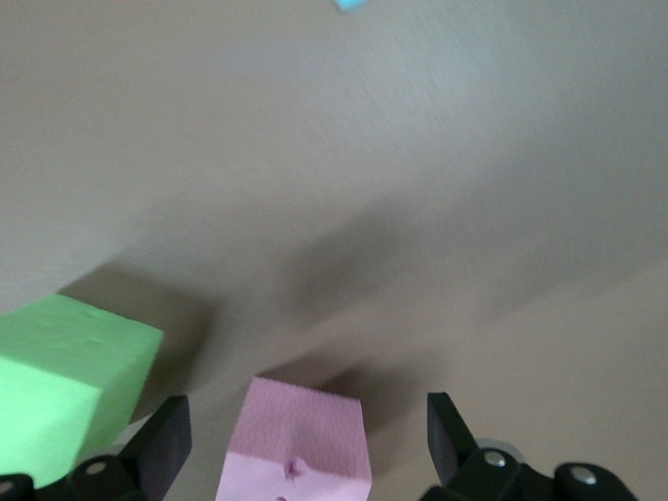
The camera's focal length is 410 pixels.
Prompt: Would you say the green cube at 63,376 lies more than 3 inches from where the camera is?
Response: yes

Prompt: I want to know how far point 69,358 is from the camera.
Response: 6.5 inches

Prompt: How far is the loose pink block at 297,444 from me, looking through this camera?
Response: 6.9 inches

